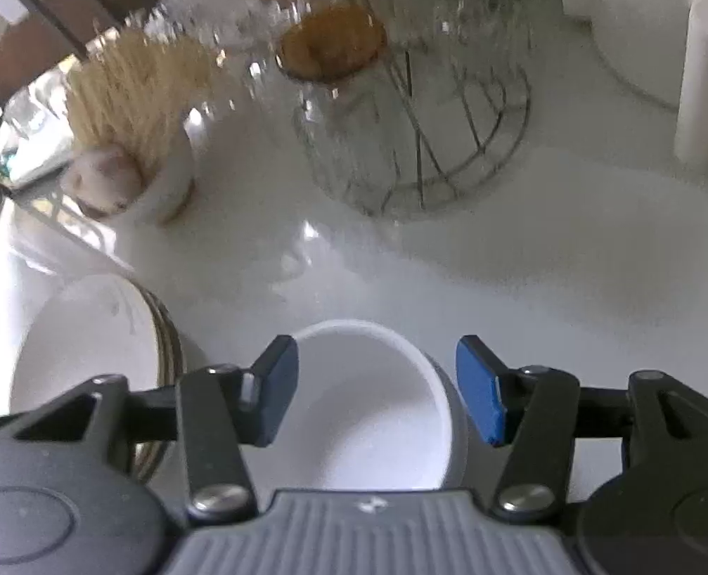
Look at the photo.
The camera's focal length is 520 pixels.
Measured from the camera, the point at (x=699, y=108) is 213 mm away.
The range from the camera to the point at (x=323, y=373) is 287 mm.
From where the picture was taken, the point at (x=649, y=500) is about 53 mm away.
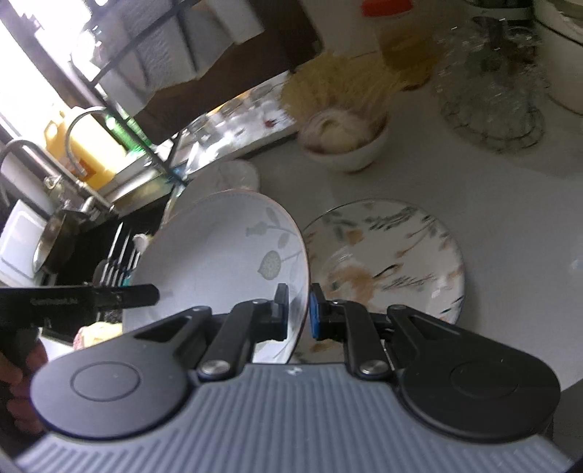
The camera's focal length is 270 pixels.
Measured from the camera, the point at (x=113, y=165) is 695 mm away.
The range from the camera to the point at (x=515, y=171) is 249 mm.
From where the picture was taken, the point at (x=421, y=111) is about 368 mm away.
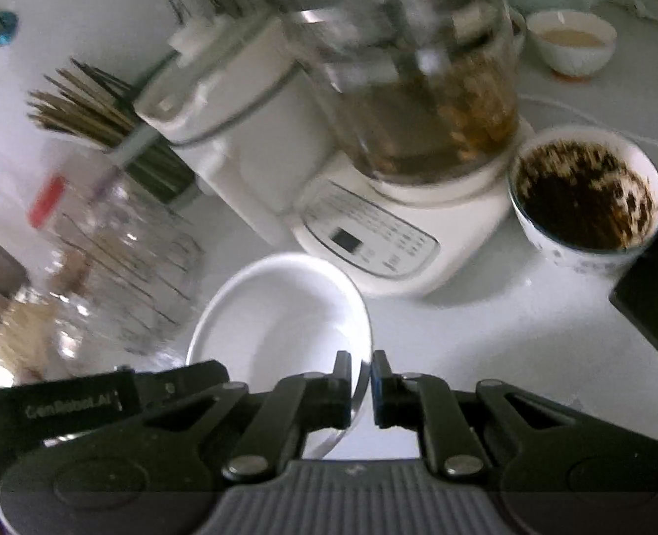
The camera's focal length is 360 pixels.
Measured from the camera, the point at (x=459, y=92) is 195 mm away.
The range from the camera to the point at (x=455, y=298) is 274 mm.
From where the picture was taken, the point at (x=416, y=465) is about 55 mm away.
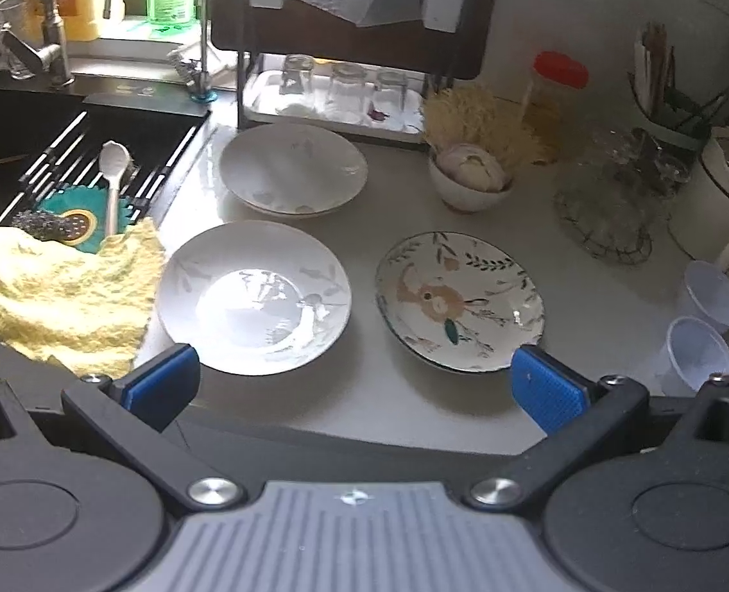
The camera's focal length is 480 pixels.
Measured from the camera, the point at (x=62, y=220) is 557 mm away.
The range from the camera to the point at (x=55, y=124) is 704 mm.
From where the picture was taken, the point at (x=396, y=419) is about 430 mm away.
